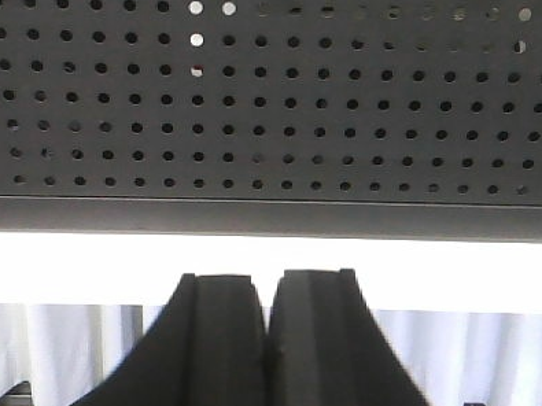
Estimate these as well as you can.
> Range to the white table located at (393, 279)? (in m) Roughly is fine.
0.36 m
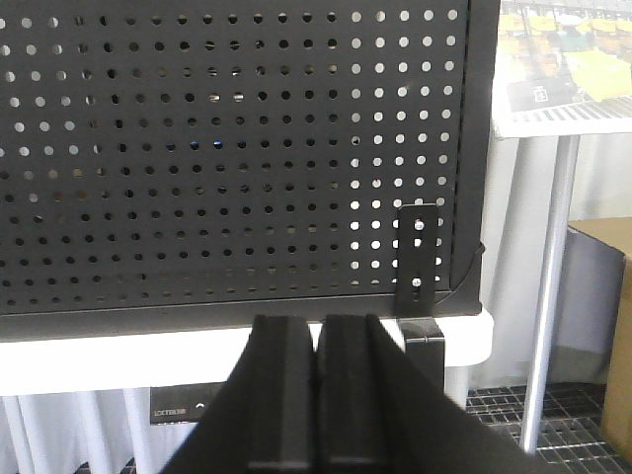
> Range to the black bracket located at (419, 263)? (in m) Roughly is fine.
0.37 m
